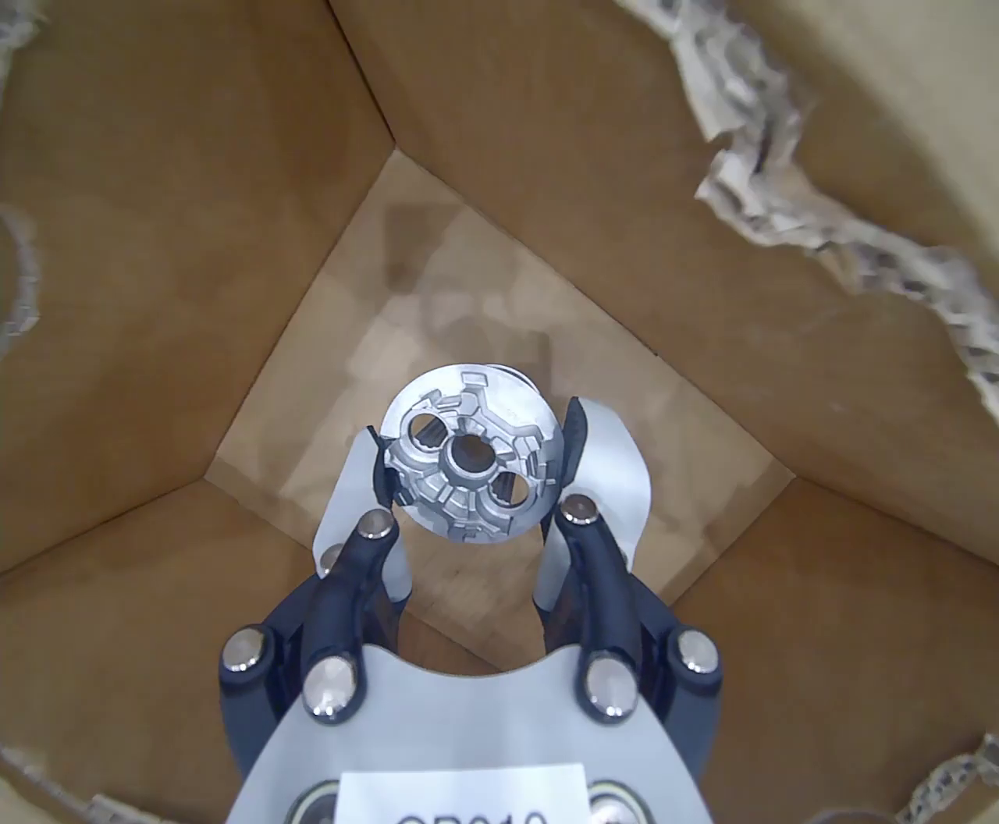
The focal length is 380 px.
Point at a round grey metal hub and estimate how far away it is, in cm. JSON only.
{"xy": [466, 430], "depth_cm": 11.1}
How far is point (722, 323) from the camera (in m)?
0.124
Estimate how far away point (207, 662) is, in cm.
14.9
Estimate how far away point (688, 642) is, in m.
0.069
